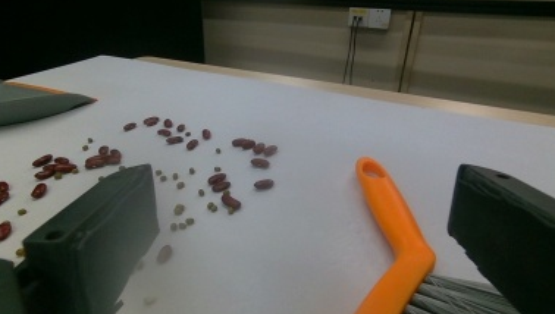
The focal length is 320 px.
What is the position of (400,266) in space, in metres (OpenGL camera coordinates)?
(0.066, -0.059, -0.173)

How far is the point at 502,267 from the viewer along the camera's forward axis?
6.8cm

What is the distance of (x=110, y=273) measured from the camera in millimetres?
68

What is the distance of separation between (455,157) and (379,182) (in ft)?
0.341

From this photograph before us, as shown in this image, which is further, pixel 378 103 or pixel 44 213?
pixel 378 103

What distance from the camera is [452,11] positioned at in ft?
3.156

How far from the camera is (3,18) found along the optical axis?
80.9cm

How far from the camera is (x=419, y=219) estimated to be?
21.8 centimetres

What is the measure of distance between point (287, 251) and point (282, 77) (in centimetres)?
41.9

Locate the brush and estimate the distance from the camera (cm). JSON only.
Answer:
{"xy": [397, 236], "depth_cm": 19.2}

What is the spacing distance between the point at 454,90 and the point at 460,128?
1.208m

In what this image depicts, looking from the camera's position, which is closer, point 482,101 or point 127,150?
point 127,150

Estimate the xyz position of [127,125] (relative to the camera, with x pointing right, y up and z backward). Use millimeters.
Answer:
(-162, 34, -340)

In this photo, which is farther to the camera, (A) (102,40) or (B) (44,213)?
(A) (102,40)

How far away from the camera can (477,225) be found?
75 millimetres

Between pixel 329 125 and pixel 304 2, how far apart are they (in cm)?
96.1

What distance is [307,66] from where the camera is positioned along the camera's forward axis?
61.38 inches

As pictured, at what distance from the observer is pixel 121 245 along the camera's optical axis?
0.073 meters
